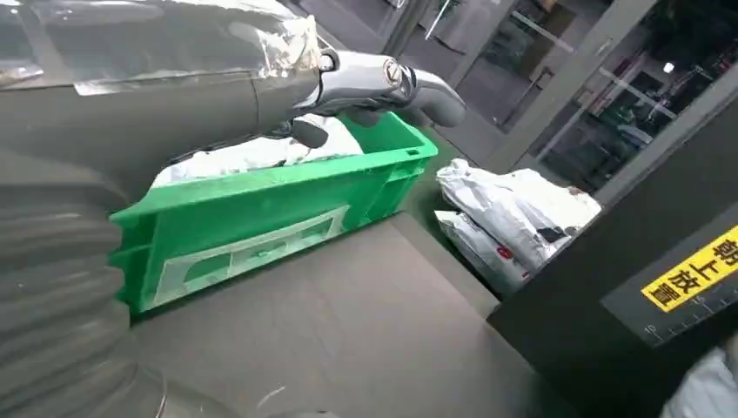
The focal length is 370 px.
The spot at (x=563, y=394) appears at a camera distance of 0.307 m.
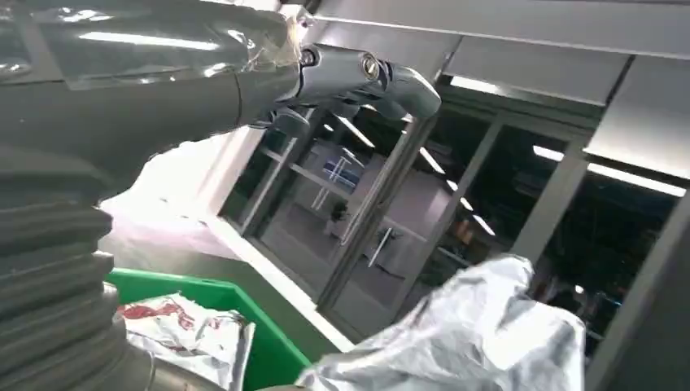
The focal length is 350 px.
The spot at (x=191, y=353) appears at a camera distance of 0.294 m.
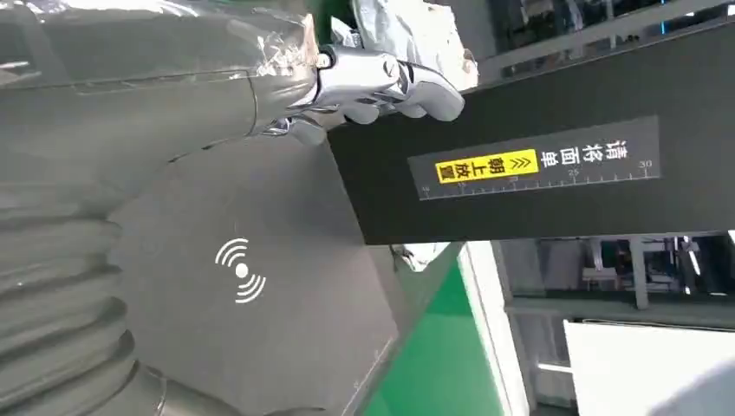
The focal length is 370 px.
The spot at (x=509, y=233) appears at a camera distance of 0.349 m.
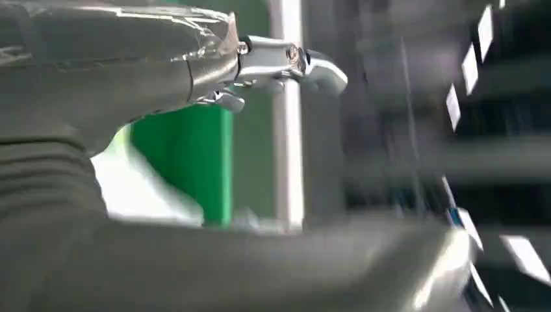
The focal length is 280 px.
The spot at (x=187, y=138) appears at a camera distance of 0.375 m.
